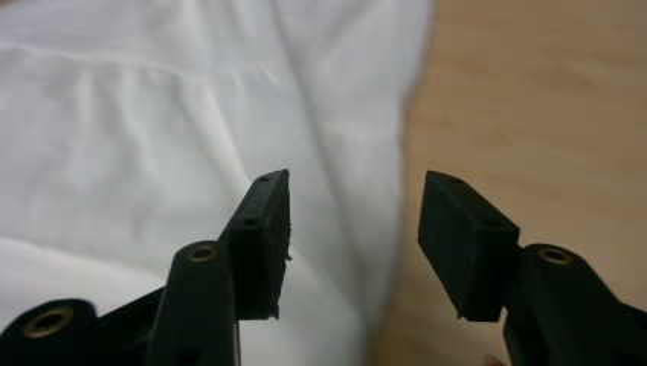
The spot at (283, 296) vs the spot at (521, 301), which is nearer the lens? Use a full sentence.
Of the spot at (283, 296) and the spot at (521, 301), the camera is closer to the spot at (521, 301).
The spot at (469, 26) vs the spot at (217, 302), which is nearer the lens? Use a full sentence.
Of the spot at (469, 26) and the spot at (217, 302), the camera is closer to the spot at (217, 302).
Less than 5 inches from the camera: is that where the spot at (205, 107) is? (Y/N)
N
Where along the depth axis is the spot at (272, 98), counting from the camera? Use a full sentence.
Looking through the camera, the spot at (272, 98) is about 9.4 inches away.
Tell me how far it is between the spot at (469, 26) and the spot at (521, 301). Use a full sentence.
Taking depth into account, the spot at (469, 26) and the spot at (521, 301) are 10.3 inches apart.
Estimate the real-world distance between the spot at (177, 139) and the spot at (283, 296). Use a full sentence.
From the spot at (177, 139) to the spot at (283, 296) it is 5.2 inches.
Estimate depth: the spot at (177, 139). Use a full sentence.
The range from the camera to the spot at (177, 139) is 8.8 inches.
